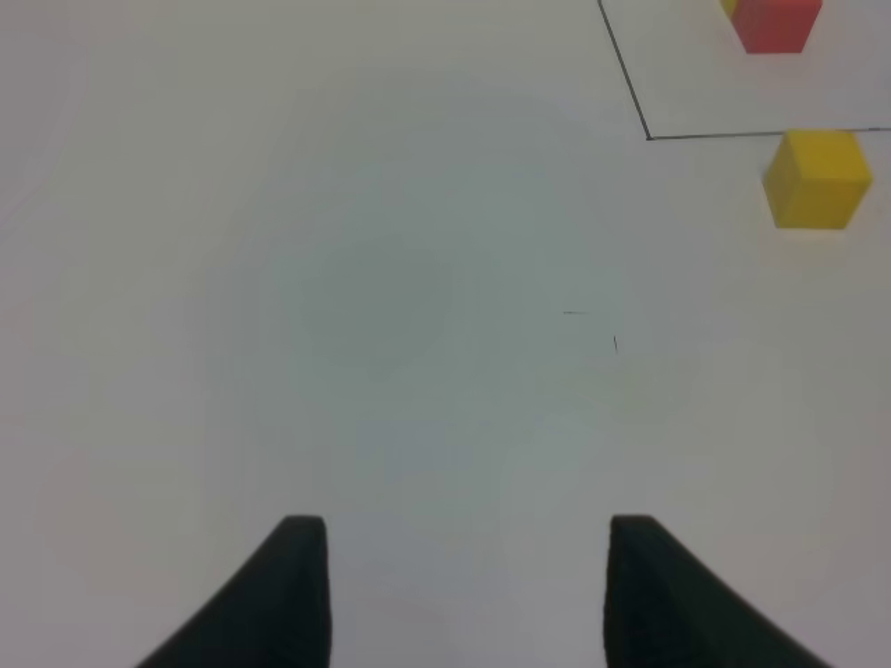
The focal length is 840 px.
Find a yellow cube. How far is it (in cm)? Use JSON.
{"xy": [817, 178], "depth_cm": 38.6}
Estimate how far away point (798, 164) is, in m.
0.39
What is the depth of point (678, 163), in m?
0.44
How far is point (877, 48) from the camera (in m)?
0.51
